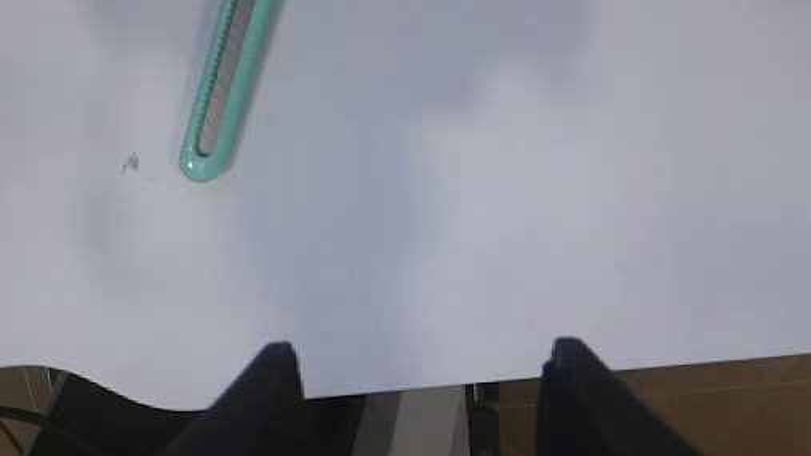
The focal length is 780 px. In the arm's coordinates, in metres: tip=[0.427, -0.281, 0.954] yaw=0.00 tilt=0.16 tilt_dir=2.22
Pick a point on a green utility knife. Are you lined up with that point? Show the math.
Green utility knife: pixel (235, 56)
Spot straight below the gripper: (455, 136)
Gap right in the picture ~ -0.075 m
Gap up in the picture ~ 0.027 m
Picture right, in the arm's axes = (cos(yaw), sin(yaw)) = (cos(0.00), sin(0.00)) = (1.000, 0.000)
Picture up, in the arm's axes = (-sin(yaw), cos(yaw)) = (0.000, 1.000)
Move = gap right * picture right + gap up * picture up = -0.075 * (1.000, 0.000) + 0.027 * (0.000, 1.000) = (-0.075, 0.027) m
New position = tip + move = (0.427, -0.281) + (-0.075, 0.027) = (0.352, -0.254) m
Length of the move = sqrt((-0.075)**2 + 0.027**2) = 0.080 m
Lined up (within 0.02 m)? 0.080 >= 0.02, so no
